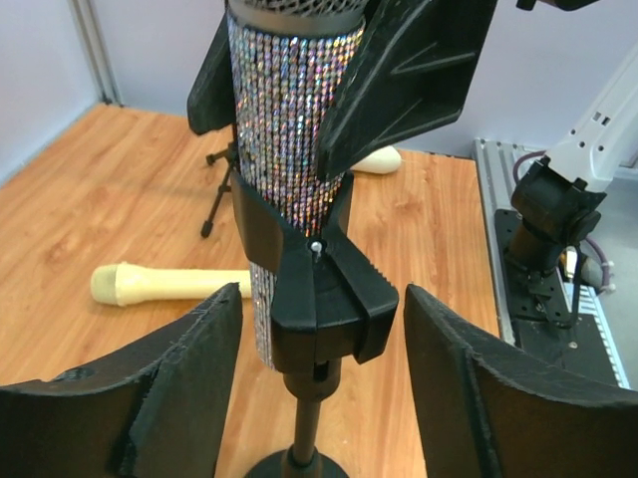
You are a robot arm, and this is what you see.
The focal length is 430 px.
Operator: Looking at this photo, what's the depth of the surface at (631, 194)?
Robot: 70.4 centimeters.
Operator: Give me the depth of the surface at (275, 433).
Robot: 40.0 centimeters.
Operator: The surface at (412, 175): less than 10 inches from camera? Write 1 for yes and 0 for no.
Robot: 0
